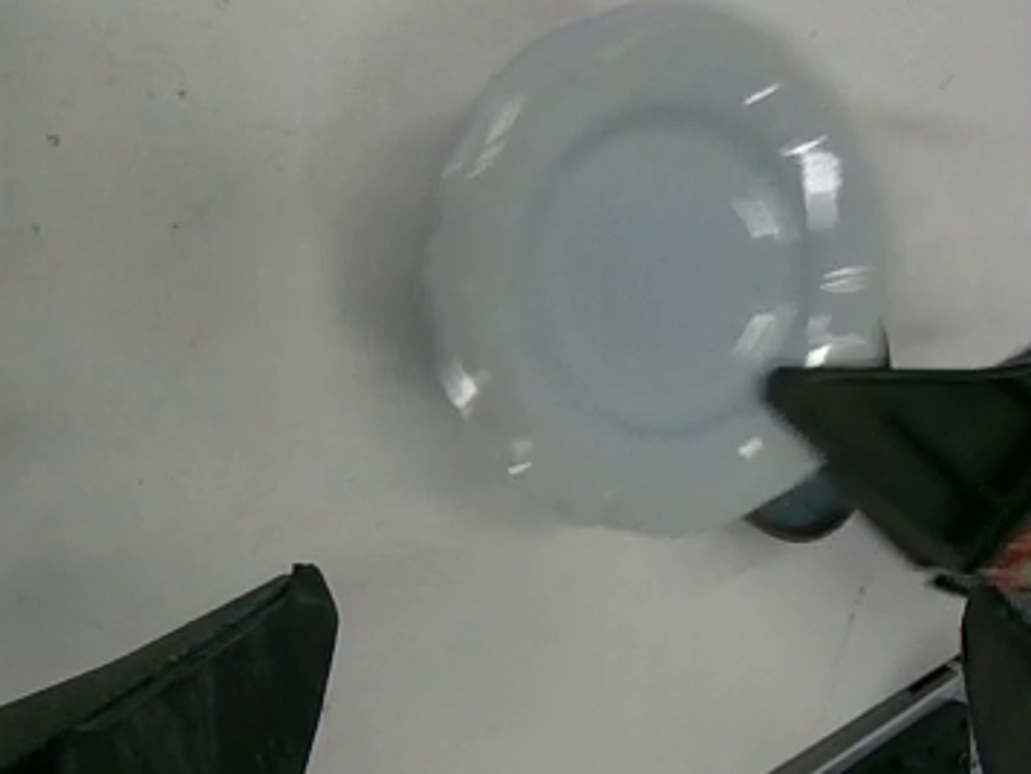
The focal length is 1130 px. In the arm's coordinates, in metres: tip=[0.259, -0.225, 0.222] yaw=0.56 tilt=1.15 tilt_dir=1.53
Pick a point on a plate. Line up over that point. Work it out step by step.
Plate: at (636, 272)
Spot straight below the gripper: (17, 513)
Gap right in the image: about 0.144 m
Gap up in the image: about 0.069 m
Image right, in the arm's axes = (cos(yaw), sin(yaw)) = (cos(0.56), sin(0.56)) = (0.847, 0.531)
Image up, in the arm's axes = (-sin(yaw), cos(yaw)) = (-0.531, 0.847)
Move = gap right * image right + gap up * image up = 0.144 * (0.847, 0.531) + 0.069 * (-0.531, 0.847) = (0.085, 0.135) m
New position = tip + move = (0.259, -0.225) + (0.085, 0.135) = (0.344, -0.090) m
Distance to move = sqrt(0.085^2 + 0.135^2) = 0.160 m
Lined up already (within 0.02 m)? 0.160 >= 0.02, so no
